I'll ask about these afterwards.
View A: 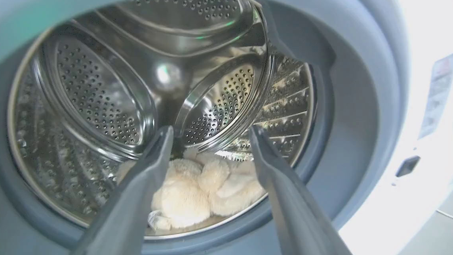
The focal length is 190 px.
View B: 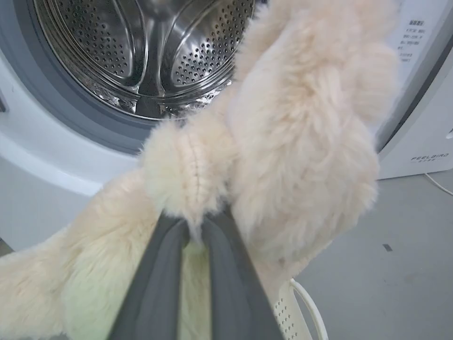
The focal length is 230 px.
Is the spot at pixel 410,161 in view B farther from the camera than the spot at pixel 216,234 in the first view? yes
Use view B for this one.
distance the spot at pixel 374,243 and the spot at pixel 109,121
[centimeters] 69.0 centimeters
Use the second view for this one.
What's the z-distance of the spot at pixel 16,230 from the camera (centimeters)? 32.8 centimeters
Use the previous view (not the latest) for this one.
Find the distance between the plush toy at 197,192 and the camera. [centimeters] 30.7 centimeters
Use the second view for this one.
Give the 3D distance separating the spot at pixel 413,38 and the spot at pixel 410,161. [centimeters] 59.7 centimeters
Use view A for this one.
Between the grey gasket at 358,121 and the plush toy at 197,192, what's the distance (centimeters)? 23.8 centimeters
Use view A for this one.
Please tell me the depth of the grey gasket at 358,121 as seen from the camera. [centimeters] 16.9 centimeters
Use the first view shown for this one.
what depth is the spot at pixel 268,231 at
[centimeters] 26.0 centimeters
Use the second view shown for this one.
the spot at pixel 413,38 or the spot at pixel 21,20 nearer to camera the spot at pixel 21,20
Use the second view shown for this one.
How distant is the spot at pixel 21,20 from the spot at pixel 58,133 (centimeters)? 12.4 centimeters
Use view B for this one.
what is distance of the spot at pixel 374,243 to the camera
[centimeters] 63.6 centimeters
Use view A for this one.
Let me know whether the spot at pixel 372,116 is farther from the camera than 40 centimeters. no
